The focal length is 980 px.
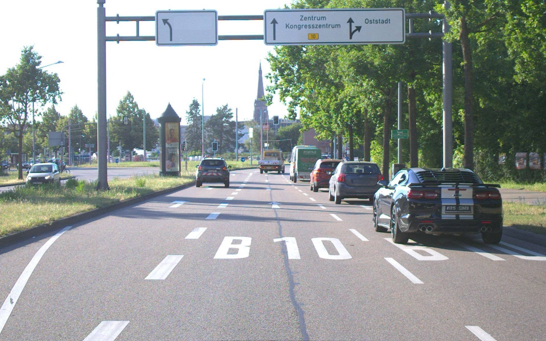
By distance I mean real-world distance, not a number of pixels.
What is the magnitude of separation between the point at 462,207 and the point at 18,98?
6556cm

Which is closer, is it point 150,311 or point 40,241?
point 150,311

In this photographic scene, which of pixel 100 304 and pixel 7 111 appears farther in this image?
pixel 7 111

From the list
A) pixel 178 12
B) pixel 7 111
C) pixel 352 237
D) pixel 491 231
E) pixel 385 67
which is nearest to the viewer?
pixel 491 231

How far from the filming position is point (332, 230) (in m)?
19.9

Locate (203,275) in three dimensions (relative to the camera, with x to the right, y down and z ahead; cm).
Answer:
(-88, 131, 1229)

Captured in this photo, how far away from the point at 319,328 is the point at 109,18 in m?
27.4

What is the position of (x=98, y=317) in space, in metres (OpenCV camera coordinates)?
(-1.62, 1.36, 9.08)

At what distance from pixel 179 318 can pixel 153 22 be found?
2645 centimetres

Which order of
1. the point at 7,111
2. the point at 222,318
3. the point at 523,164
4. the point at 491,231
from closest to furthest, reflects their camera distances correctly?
the point at 222,318 < the point at 491,231 < the point at 523,164 < the point at 7,111

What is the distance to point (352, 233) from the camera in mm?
19165

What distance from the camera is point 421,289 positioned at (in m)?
11.3

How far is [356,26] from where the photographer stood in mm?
34565

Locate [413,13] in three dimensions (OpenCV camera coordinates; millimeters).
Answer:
(4983, -5546, 34628)

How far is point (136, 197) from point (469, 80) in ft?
45.8

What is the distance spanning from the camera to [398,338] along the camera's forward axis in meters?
8.21

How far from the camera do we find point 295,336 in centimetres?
832

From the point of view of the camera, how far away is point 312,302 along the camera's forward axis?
1016 centimetres

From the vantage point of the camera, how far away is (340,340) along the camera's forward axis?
8.09 meters

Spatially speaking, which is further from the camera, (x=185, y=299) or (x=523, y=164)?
(x=523, y=164)

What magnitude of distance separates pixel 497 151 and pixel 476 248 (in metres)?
37.9

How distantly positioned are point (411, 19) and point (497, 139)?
20.2m

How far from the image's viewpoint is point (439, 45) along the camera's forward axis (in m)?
36.2
